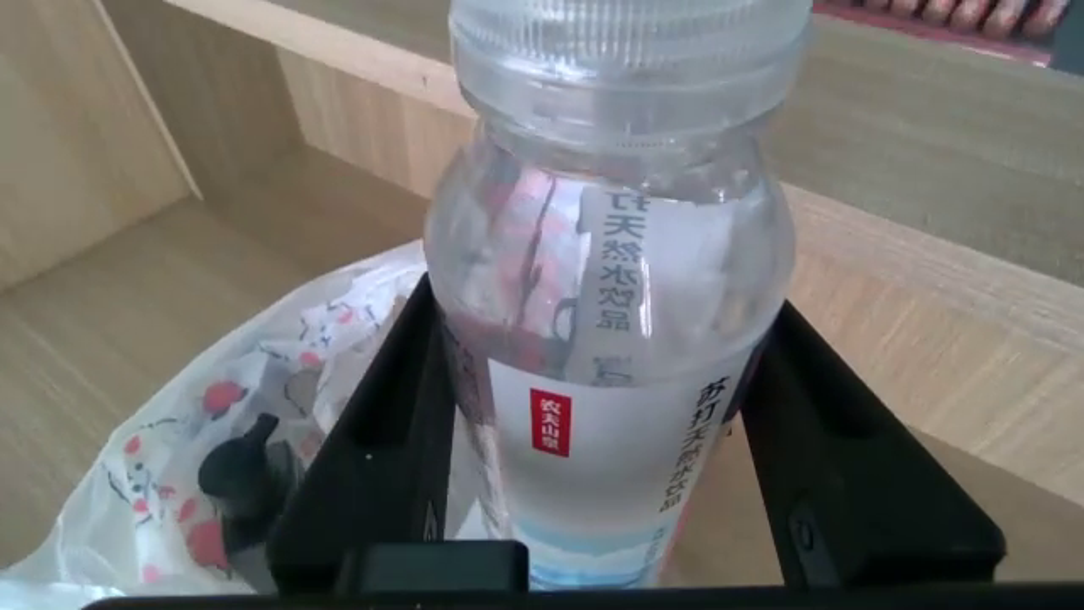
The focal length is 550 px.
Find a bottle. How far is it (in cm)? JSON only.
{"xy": [612, 227], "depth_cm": 7.3}
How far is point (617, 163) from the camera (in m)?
0.069
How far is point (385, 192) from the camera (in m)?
0.597
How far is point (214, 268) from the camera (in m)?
0.528
